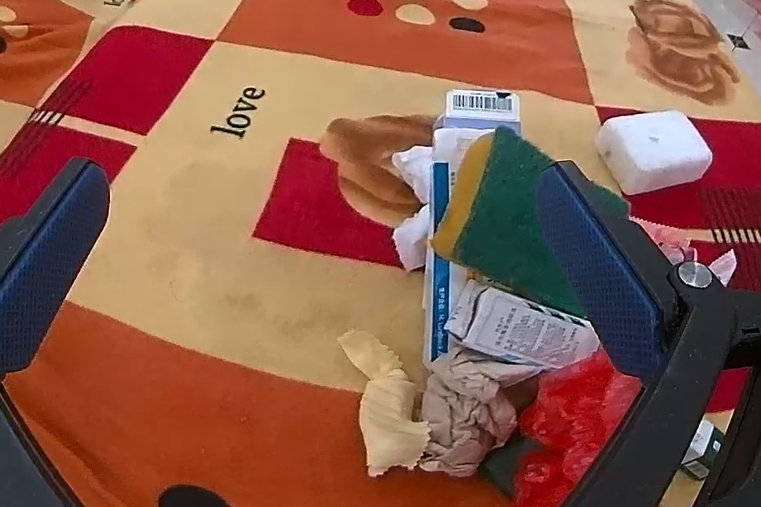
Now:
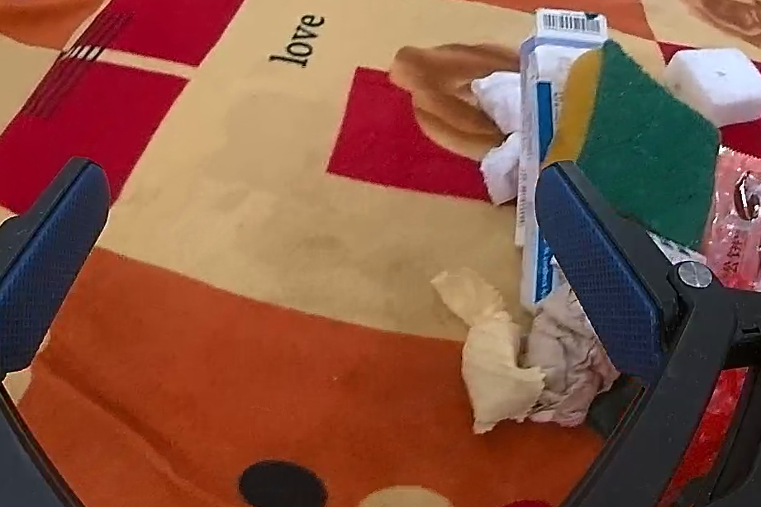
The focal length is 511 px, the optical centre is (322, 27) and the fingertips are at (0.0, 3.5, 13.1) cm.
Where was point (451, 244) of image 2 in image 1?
[361, 305]
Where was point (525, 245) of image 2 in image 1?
[427, 309]
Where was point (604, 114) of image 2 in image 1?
[487, 197]
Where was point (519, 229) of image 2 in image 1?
[425, 294]
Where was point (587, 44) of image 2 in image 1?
[493, 123]
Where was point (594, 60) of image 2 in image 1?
[487, 144]
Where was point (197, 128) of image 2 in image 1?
[141, 193]
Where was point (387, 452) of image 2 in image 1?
[288, 487]
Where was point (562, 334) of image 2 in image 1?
[447, 393]
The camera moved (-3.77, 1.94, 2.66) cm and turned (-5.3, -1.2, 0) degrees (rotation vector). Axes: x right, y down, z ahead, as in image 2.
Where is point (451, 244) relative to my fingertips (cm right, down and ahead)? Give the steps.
Match in image 1: (361, 305)
Lens distortion: too large to triangulate
Depth by eye: about 23.1 cm
Right of the camera: about 6.4 cm
Down from the camera: about 10.7 cm
Offset = (right, down, depth) - fingertips = (6.4, 10.7, 23.1) - (0.0, 3.5, 13.1) = (6.4, 7.2, 10.0) cm
Between the fingers? no
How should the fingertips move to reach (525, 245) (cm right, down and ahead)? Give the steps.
Match in image 1: (427, 309)
Lens distortion: too large to triangulate
Depth by eye: about 20.7 cm
Right of the camera: about 9.4 cm
Down from the camera: about 10.1 cm
Offset = (right, down, depth) - fingertips = (9.4, 10.1, 20.7) - (0.0, 3.5, 13.1) = (9.4, 6.6, 7.6) cm
Between the fingers? no
